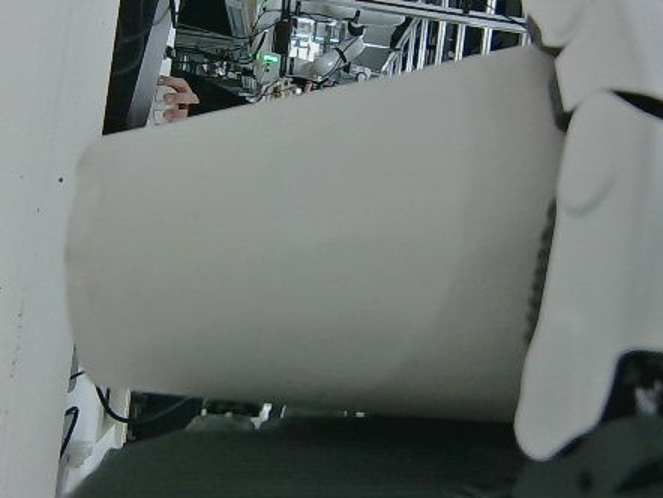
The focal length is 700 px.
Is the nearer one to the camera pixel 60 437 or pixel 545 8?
pixel 545 8

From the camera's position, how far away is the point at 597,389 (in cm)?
7.6

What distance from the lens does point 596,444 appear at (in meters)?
0.073

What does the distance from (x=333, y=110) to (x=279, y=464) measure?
0.055 meters

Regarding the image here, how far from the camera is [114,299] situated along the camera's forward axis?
0.116 meters

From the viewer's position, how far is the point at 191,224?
0.112m

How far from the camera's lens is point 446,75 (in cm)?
10.6

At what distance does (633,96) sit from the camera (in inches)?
3.30

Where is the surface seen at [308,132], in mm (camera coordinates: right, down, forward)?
(-4, -19, 111)

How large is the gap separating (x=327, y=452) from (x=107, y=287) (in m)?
0.047

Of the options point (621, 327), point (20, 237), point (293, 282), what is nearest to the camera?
point (621, 327)

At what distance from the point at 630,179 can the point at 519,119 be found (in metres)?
0.024

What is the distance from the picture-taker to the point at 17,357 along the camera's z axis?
0.416m

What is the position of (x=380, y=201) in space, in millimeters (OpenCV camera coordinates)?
(7, -7, 102)

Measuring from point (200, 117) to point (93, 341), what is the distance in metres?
0.044

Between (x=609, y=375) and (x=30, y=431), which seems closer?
(x=609, y=375)

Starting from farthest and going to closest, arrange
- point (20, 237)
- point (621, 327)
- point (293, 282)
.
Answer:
point (20, 237)
point (293, 282)
point (621, 327)

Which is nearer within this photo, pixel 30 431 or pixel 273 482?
pixel 273 482

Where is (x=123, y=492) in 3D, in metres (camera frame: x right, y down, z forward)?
(-0.026, 0.030, 0.088)

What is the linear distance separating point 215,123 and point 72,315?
42 mm

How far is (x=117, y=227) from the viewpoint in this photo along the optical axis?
0.117 m

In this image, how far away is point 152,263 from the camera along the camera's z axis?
113 mm

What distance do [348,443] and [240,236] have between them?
0.035m
